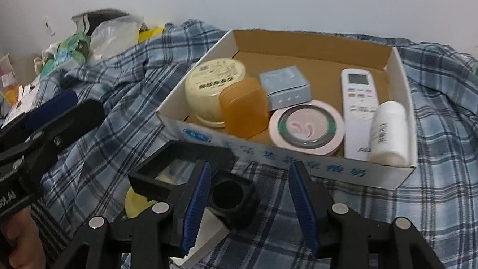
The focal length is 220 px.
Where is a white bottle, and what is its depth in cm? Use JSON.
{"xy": [389, 129], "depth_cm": 14.6}
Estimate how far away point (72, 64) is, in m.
0.305
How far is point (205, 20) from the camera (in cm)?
42.7
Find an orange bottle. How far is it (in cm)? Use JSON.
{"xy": [243, 101], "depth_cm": 18.3}
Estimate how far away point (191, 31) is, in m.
0.368
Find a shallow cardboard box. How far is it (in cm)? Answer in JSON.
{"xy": [321, 56], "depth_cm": 29.2}
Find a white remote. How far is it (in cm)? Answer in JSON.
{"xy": [359, 90], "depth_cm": 22.2}
